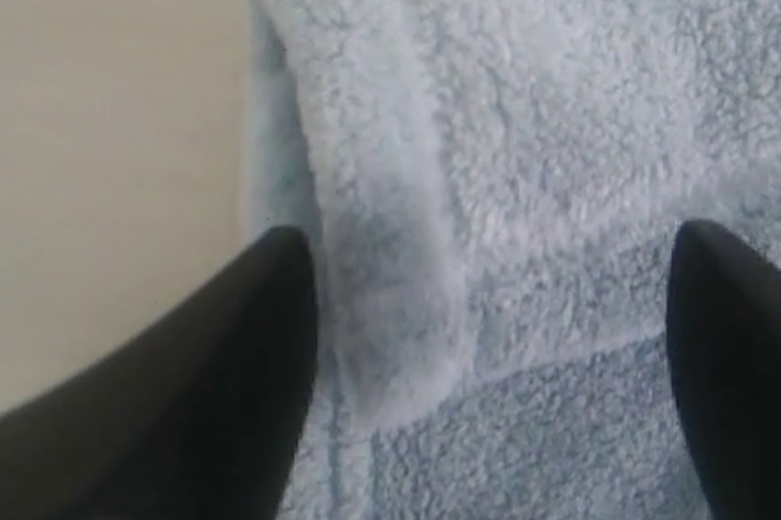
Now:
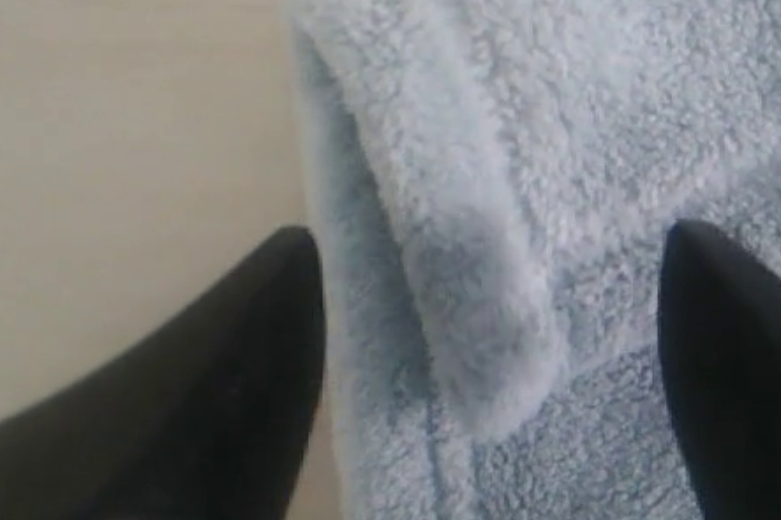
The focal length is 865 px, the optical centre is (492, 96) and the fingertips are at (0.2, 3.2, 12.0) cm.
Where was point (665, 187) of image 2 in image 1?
[595, 203]
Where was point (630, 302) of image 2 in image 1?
[545, 311]
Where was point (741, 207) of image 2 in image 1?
[662, 231]
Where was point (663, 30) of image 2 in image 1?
[611, 45]
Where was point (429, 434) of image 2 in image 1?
[332, 438]
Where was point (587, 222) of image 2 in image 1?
[515, 226]
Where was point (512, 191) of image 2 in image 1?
[442, 176]
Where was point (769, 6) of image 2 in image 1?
[707, 43]
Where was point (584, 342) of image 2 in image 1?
[494, 348]
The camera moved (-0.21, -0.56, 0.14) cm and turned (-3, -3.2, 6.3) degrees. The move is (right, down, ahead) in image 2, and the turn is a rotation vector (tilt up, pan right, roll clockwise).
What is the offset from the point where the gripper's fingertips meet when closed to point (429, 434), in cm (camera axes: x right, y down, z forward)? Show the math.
Match in image 1: (332, 438)
Lens distortion: small
Corrected for the turn = (332, 438) rotated by (3, 3.2, -6.3) degrees = (419, 397)
Disparity in y = 397 - 434 = -37 px
Pixels from centre = 397 - 96 = 301 px
Depth = (focal length · move down - pixels from centre · move ahead) / disparity = (865 · (-0.56) - 301 · 0.14) / (-37) = (-484.4 - 42.14) / (-37) = -526.54 / (-37) = 14.2 cm
Right of the camera = (x - centre x) · depth / focal length = (429 - 492) · 14.2 / 865 = -1.0 cm
Down from the camera = (y - centre y) · depth / focal length = (434 - 96) · 14.2 / 865 = 5.5 cm
Offset = (right, down, depth) - fingertips = (-1.0, 5.5, 14.2) - (0.2, 3.2, 12.0) = (-1.2, 2.3, 2.2) cm
If I closed now, would that point be between the fingertips? no
